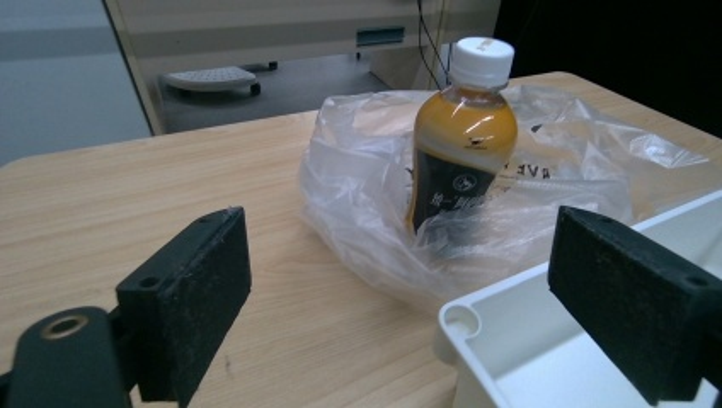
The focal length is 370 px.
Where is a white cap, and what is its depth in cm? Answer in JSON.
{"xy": [482, 55], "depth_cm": 18.1}
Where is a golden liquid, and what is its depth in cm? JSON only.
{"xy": [465, 126], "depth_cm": 19.5}
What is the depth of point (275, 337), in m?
0.240
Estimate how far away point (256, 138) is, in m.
0.425
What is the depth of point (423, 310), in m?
0.260
